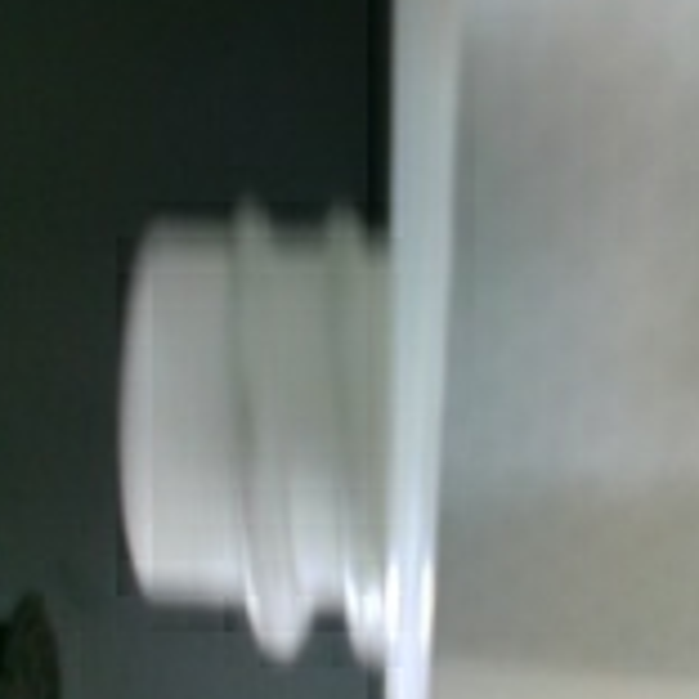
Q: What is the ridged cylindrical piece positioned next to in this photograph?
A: The ridged cylindrical piece is directly against the raised rim of a pale, flat-looking part to its right.
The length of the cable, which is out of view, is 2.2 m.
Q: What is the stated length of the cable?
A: 2.2 m
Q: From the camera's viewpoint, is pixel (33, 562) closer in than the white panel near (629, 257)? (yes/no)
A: no
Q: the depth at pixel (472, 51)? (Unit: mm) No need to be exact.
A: 92
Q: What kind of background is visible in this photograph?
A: The background is a dark, largely featureless area with a greenish-grey tint.
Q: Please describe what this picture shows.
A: The picture is a blurry close-up of a white cylindrical piece with thread-like ridges, projecting leftward from a larger pale part with a bright rim, against a dark background.
